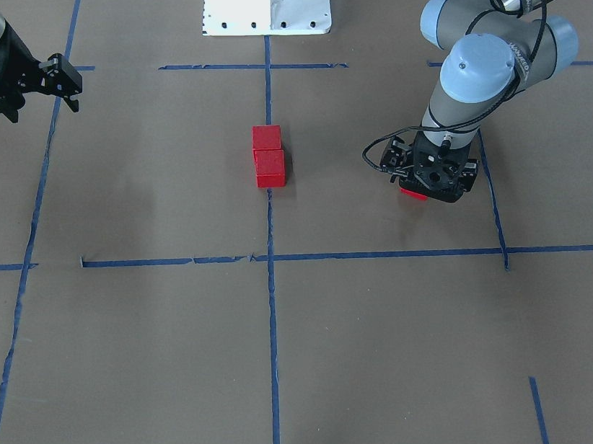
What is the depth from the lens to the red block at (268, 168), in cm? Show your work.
Edges: (268, 150), (268, 187)
Physical size: about 6.5 cm
Size in pixels = 187 - 150 = 37 px
Focal length: about 500 px
Depth = focal length * physical size / size in pixels = 500 * 6.5 / 37 = 87.8 cm
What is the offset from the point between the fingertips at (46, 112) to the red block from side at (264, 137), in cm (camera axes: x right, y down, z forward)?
32.1, 2.3, 11.7
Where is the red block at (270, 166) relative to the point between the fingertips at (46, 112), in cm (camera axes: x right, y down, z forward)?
33.4, 7.5, 9.3
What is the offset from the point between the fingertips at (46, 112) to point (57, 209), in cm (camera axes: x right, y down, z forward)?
-3.2, 14.9, 9.8
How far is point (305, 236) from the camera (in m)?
0.851
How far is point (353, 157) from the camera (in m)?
0.919
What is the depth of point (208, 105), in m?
0.956
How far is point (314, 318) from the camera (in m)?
0.799
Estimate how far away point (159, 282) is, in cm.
81.2
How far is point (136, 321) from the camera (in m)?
0.784
